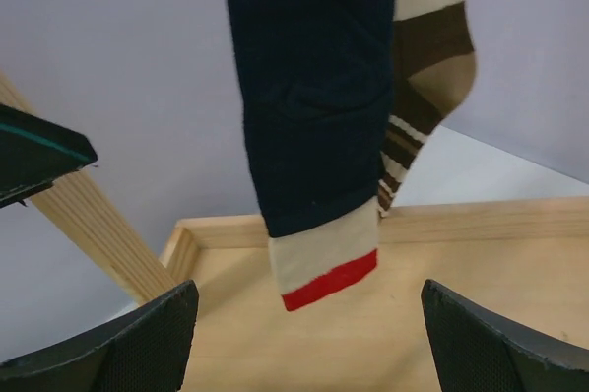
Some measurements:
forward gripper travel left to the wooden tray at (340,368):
0.066 meters.
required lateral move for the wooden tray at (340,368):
Right.
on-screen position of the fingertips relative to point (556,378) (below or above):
Above.
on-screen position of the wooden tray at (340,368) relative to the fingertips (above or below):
Below.
